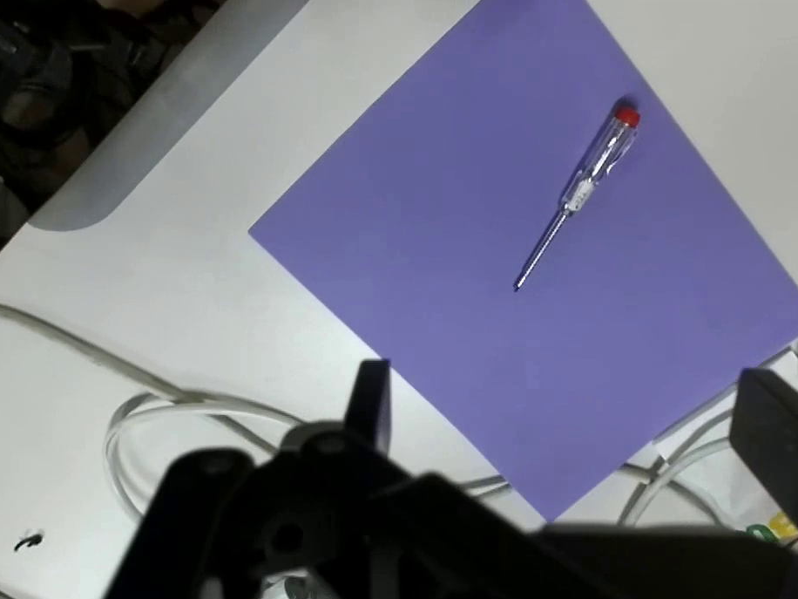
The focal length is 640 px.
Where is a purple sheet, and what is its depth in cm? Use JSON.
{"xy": [564, 365], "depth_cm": 48.2}
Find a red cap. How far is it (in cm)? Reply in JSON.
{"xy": [626, 114], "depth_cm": 39.7}
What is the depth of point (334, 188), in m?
0.428
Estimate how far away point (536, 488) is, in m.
0.523
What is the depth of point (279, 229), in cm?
44.0
